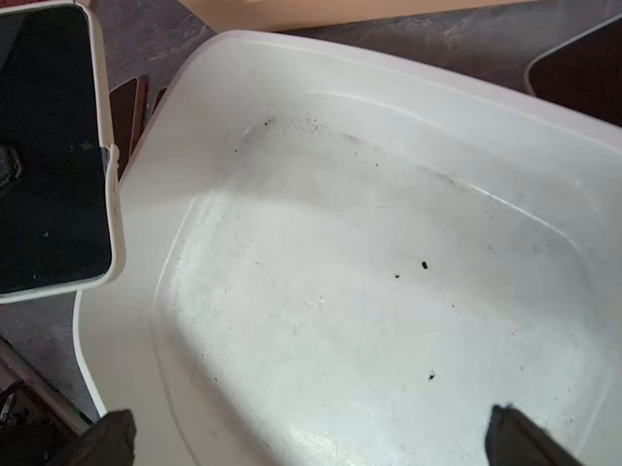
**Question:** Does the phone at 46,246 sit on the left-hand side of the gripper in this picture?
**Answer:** Yes

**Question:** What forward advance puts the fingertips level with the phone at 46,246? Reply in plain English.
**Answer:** Counting only the direction the gripper points, the phone at 46,246 is ahead of the jaw tips by 4.3in.

